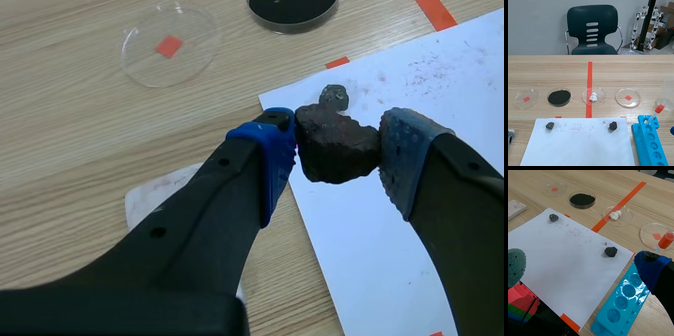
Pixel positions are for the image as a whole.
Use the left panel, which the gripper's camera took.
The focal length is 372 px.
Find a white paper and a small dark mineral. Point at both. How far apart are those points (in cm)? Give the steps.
White paper: at (488, 138), depth: about 27.0 cm
Small dark mineral: at (334, 94), depth: about 27.9 cm
Offset across the image: about 11.7 cm
Depth offset = 27.9 - 27.0 = 0.9 cm
Total distance = sqrt(offset across the image^2 + depth offset^2) = sqrt(11.7^2 + 0.9^2) = 11.7 cm
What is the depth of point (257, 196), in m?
0.12
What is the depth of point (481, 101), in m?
0.28
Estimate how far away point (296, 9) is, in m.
0.34
